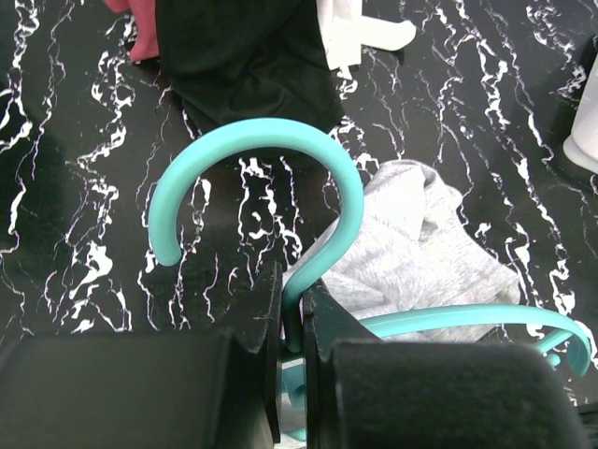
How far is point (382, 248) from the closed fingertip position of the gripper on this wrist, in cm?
19.1

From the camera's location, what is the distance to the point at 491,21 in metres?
0.524

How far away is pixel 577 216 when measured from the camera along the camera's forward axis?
408 millimetres

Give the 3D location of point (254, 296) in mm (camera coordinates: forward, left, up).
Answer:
(105, 13, -20)

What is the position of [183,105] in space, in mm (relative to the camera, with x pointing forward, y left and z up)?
(426, 137, 144)

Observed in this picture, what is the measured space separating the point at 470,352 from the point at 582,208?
49.0cm

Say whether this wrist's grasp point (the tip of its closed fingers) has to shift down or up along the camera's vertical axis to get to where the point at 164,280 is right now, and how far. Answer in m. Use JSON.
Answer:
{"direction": "down", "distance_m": 0.032}

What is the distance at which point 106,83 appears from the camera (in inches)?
17.50

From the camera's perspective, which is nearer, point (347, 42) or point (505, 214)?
point (505, 214)

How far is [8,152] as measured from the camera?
15.79 inches

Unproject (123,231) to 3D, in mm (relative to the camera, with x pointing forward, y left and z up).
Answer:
(373, 182, -4)

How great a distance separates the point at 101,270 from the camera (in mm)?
357

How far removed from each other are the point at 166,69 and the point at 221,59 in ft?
0.240

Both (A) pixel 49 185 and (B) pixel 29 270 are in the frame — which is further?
(A) pixel 49 185

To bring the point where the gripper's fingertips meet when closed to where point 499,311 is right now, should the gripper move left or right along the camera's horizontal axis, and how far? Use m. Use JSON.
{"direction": "right", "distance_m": 0.089}

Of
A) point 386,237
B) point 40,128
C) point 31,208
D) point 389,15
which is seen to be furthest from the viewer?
point 389,15

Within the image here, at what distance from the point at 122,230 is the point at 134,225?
0.039ft

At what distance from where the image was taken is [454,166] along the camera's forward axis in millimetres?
425

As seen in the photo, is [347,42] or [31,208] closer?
[31,208]

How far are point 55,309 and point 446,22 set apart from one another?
1.979 ft

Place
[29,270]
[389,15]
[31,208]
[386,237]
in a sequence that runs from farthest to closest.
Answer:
[389,15] → [31,208] → [29,270] → [386,237]

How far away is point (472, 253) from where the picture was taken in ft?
1.223

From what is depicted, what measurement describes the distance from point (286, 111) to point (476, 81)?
0.853 feet

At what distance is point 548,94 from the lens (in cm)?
47.6

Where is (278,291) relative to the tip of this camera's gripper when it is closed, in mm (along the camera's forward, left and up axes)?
(-31, 5, -1)

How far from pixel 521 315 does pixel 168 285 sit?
0.981ft

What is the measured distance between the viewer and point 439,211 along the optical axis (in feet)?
1.152
